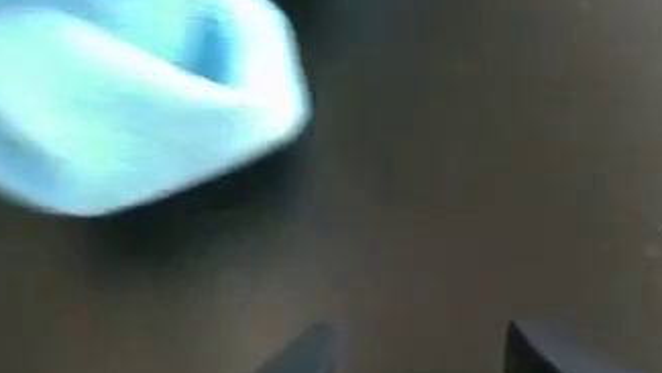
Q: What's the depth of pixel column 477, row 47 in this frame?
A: Somewhere near 11 inches.
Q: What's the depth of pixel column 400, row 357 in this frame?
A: Somewhere near 9 inches.
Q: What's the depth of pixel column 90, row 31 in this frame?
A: Somewhere near 6 inches.
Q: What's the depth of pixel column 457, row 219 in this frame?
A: Somewhere near 10 inches.
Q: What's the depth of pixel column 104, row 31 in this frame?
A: Somewhere near 6 inches.
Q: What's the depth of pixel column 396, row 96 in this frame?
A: Somewhere near 11 inches.
